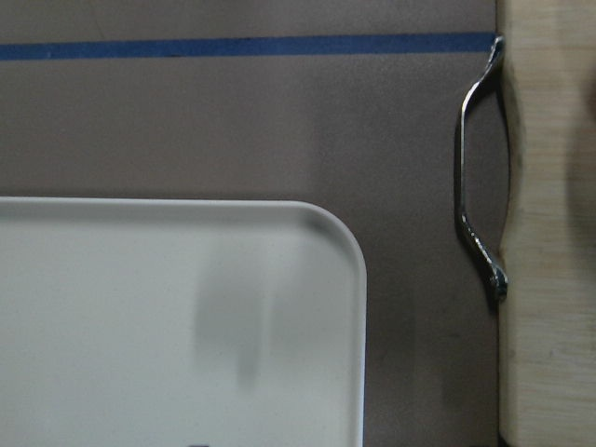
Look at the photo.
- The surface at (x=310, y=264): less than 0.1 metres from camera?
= No
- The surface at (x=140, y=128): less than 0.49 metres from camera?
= Yes
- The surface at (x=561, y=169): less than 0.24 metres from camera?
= Yes
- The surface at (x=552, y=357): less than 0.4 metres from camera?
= Yes
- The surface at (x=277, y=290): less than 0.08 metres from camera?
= No
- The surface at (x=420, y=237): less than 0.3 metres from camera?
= Yes
